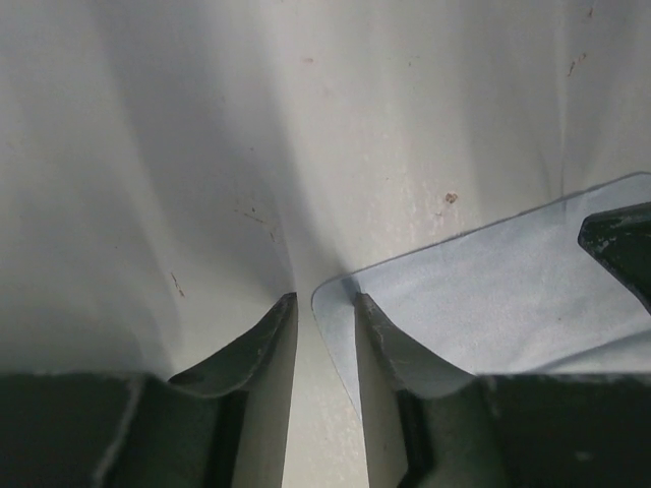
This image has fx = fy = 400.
1. Compute the depth of the surface at (385, 144) in camera coordinates. Answer in millimeters. Reply in plain English.
134 millimetres from the camera.
2. The surface at (163, 332): more than 100 millimetres from the lens or not?
yes
3. Distance of the surface at (546, 147) from the lens? Answer in millimeters. Reply in plain English.
It's 139 millimetres away.
4. How far back from the lens is the surface at (136, 190)? Answer in millimeters. Reply in plain English.
It's roughly 133 millimetres from the lens.
5. Find the depth of the surface at (366, 293). Answer in millimeters. Reply in plain English.
Looks like 153 millimetres.
6. How much distance separates the camera from the surface at (98, 327)? Answer in millimeters. Reply in plain English.
Maybe 149 millimetres.
7. Depth to the surface at (535, 116), please. Answer in millimeters. Reply in plain English.
The surface at (535, 116) sits about 135 millimetres away.
8. Checking: how far is the surface at (163, 332) from the surface at (98, 327)? Answer in millimeters. Reply in plain English.
24 millimetres or so.
